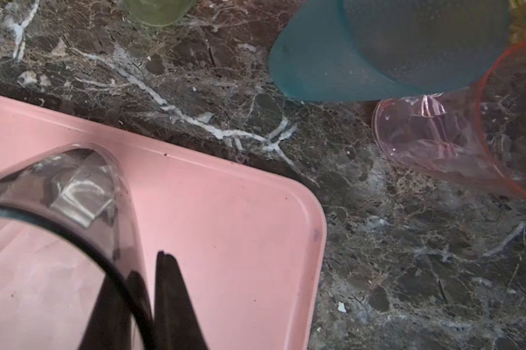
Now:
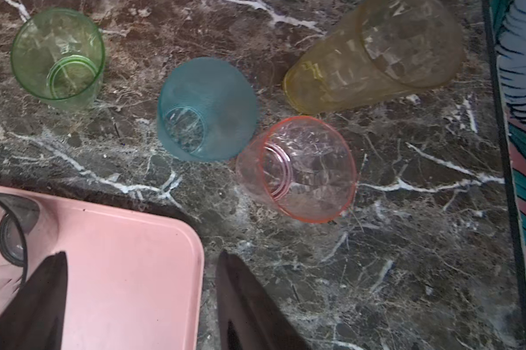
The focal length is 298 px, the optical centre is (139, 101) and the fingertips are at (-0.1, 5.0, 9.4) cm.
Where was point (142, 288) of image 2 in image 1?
[237, 260]
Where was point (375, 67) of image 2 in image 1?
out of view
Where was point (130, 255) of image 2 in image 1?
[222, 217]
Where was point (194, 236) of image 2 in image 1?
[314, 202]
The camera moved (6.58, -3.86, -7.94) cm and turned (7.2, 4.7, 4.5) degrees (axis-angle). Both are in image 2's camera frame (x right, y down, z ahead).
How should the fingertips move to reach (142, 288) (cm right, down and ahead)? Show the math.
In image 1: (237, 260)
Lens distortion: small
Corrected for the turn = (237, 260) rotated by (-7.2, -4.7, -4.5) degrees = (231, 299)
Shift in x = 231 − 142 = 89 px
Pixels from centre = 231 − 139 = 92 px
Depth = (focal length × move right − pixels from centre × move ahead) ÷ shift = (298 × 6.58 − 92 × (-7.94)) ÷ 89 = (1960.84 − (-730.48)) ÷ 89 = 2691.32 ÷ 89 = 30.2 cm
Right of the camera ≈ 0.3 cm
Down from the camera ≈ 17.7 cm
Offset = (right, down, depth) − fingertips = (0.3, 17.7, 30.2) − (-0.1, 5.0, 9.4) = (0.4, 12.7, 20.8) cm
Would the fingertips close on that exact spot? no
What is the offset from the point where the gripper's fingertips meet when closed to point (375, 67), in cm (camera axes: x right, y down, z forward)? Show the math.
In image 1: out of view, so can't triangulate
Estimated depth ≈ 22.5 cm
Right of the camera = (x − centre x) × depth ÷ focal length = (375 − 139) × 22.5 ÷ 298 = 17.8 cm
Down from the camera = (y − centre y) × depth ÷ focal length = (67 − 101) × 22.5 ÷ 298 = -2.6 cm
Offset = (right, down, depth) − fingertips = (17.8, -2.6, 22.5) − (-0.1, 5.0, 9.4) = (17.9, -7.6, 13.1) cm
Would the fingertips close on that exact spot? no
